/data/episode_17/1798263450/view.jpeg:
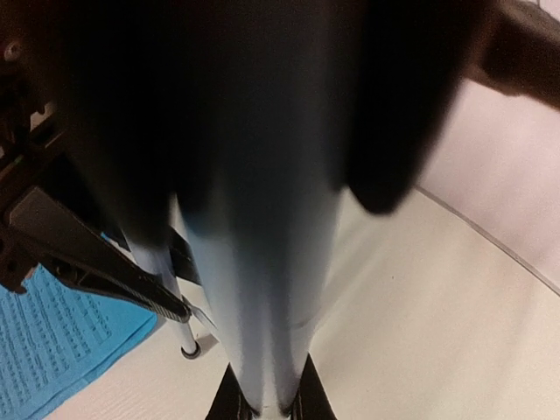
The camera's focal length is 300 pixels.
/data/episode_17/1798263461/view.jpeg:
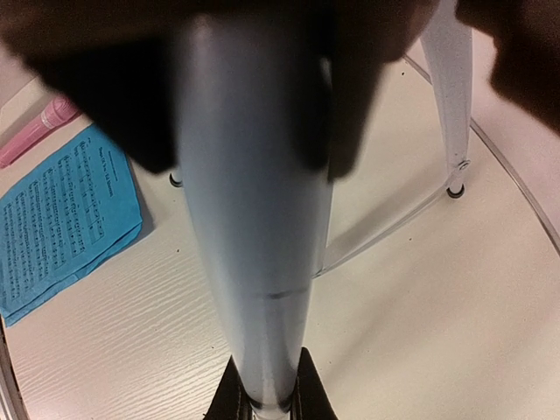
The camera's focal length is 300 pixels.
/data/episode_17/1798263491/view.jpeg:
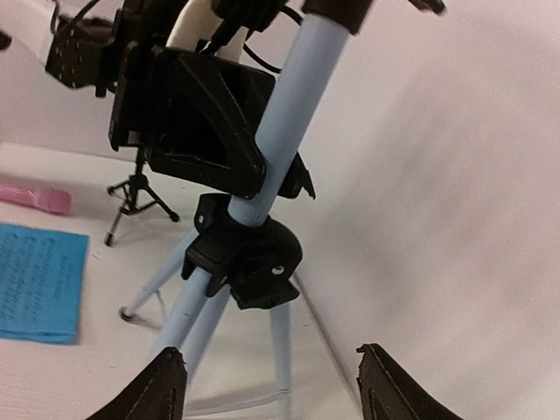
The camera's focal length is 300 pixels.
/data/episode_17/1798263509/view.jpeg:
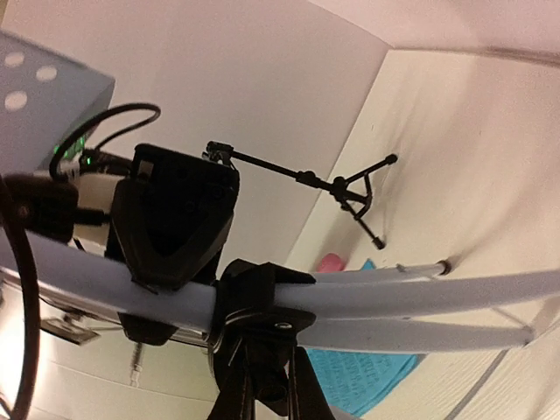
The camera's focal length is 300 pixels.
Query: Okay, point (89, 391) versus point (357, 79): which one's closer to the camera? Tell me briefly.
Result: Point (357, 79), I think.
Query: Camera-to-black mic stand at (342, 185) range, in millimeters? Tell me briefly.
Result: 513 mm, roughly.
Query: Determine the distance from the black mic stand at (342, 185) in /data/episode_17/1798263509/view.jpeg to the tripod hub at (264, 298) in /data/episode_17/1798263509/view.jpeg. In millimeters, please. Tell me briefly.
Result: About 444 mm apart.
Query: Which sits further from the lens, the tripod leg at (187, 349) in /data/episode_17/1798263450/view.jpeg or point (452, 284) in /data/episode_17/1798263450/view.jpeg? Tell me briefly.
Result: The farther one is point (452, 284) in /data/episode_17/1798263450/view.jpeg.
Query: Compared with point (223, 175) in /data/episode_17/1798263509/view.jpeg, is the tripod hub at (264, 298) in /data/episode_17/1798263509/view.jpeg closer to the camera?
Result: yes
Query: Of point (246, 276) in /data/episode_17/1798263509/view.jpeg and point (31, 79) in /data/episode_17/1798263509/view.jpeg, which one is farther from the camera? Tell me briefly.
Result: Looks like point (31, 79) in /data/episode_17/1798263509/view.jpeg.
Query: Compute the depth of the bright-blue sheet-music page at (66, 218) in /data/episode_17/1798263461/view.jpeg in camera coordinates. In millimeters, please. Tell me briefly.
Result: Its depth is about 339 mm.
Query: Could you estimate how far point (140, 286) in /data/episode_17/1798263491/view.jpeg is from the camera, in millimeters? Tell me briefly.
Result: Its depth is about 434 mm.
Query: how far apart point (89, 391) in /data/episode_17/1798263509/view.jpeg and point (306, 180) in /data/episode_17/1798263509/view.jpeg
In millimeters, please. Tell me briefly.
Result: Best guess: 2035 mm.
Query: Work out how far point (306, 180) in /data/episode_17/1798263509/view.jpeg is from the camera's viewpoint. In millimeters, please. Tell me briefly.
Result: About 491 mm.
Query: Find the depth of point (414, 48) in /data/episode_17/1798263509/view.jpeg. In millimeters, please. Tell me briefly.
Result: 536 mm from the camera.
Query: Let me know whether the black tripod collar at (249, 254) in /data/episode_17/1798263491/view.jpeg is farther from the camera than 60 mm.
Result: yes
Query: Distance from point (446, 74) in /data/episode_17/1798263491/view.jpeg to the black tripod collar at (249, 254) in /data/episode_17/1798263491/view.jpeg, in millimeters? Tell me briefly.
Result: I'd say 408 mm.
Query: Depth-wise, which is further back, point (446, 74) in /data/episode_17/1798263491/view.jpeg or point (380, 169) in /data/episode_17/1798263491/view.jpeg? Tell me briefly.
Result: It would be point (380, 169) in /data/episode_17/1798263491/view.jpeg.
